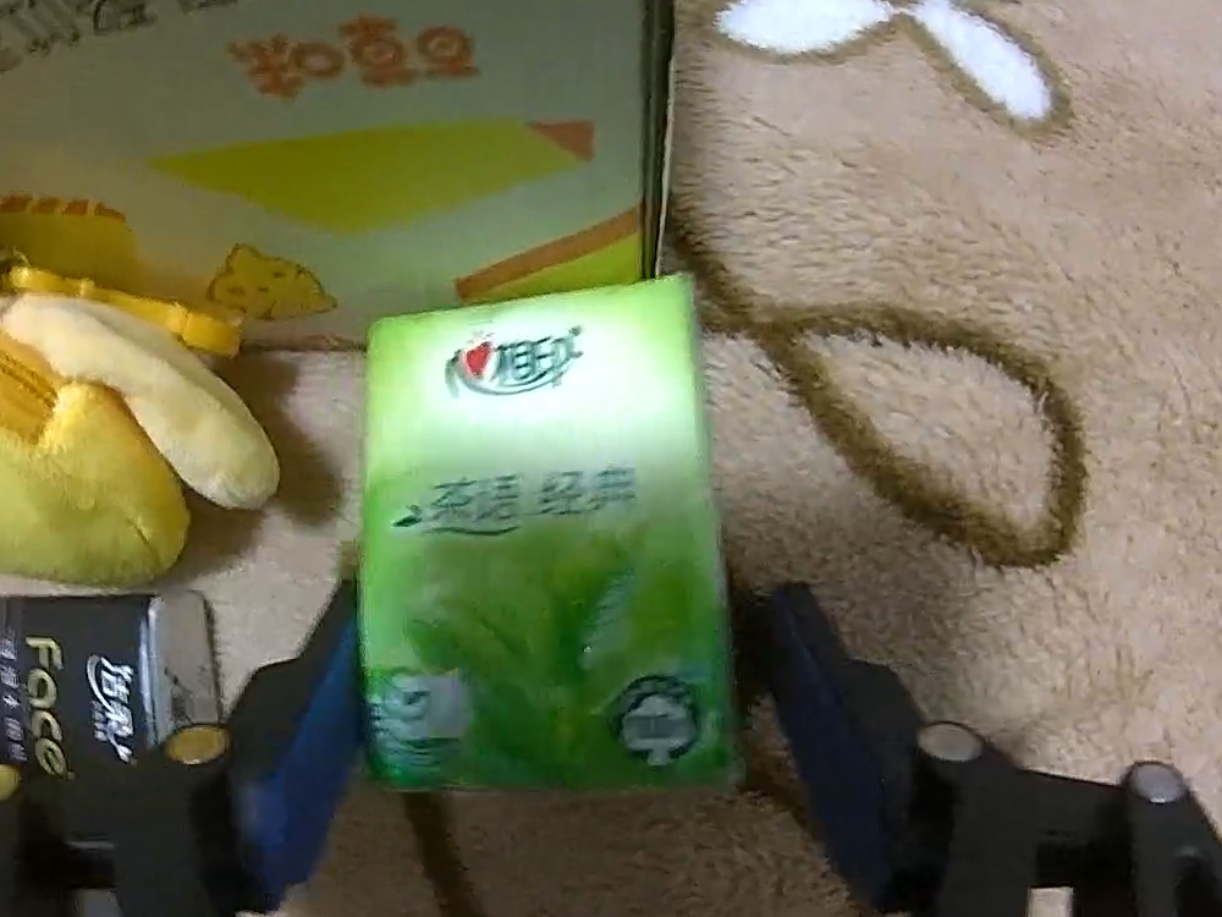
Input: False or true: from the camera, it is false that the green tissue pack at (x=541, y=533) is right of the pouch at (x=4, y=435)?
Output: false
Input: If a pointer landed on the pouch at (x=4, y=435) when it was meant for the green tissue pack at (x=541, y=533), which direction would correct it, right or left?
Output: right
